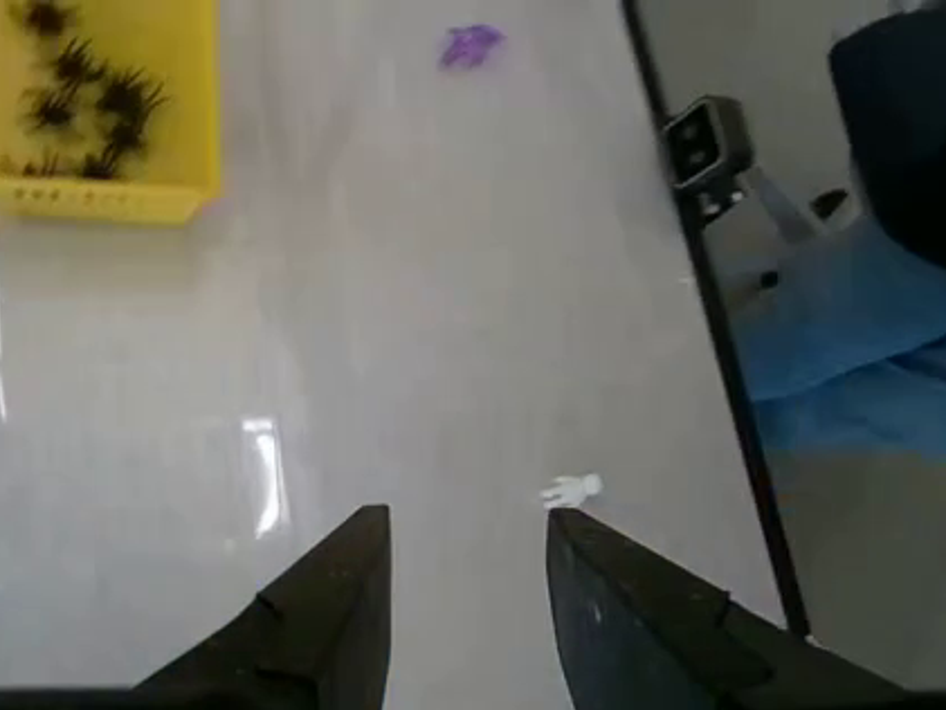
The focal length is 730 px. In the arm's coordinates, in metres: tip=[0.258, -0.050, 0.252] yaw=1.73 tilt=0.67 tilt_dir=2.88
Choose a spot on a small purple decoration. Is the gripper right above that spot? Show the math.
Small purple decoration: pixel (477, 37)
Spot straight below the gripper: (266, 582)
Gap right in the picture ~ 0.114 m
Gap up in the picture ~ 0.330 m
Picture right, in the arm's axes = (cos(yaw), sin(yaw)) = (cos(1.73), sin(1.73)) = (-0.159, 0.987)
Picture up, in the arm's axes = (-sin(yaw), cos(yaw)) = (-0.987, -0.159)
Move = gap right * picture right + gap up * picture up = 0.114 * (-0.159, 0.987) + 0.330 * (-0.987, -0.159) = (-0.344, 0.060) m
New position = tip + move = (0.258, -0.050) + (-0.344, 0.060) = (-0.086, 0.010) m
Length of the move = sqrt((-0.344)**2 + 0.060**2) = 0.349 m
Lined up (within 0.02 m)? 0.349 >= 0.02, so no
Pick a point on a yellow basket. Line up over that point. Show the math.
Yellow basket: pixel (147, 34)
Spot straight below the gripper: (266, 582)
Gap right in the picture ~ -0.077 m
Gap up in the picture ~ 0.280 m
Picture right, in the arm's axes = (cos(yaw), sin(yaw)) = (cos(1.73), sin(1.73)) = (-0.159, 0.987)
Picture up, in the arm's axes = (-sin(yaw), cos(yaw)) = (-0.987, -0.159)
Move = gap right * picture right + gap up * picture up = -0.077 * (-0.159, 0.987) + 0.280 * (-0.987, -0.159) = (-0.264, -0.121) m
New position = tip + move = (0.258, -0.050) + (-0.264, -0.121) = (-0.006, -0.171) m
Length of the move = sqrt((-0.264)**2 + (-0.121)**2) = 0.290 m
Lined up before the move (within 0.02 m)? 0.290 >= 0.02, so no
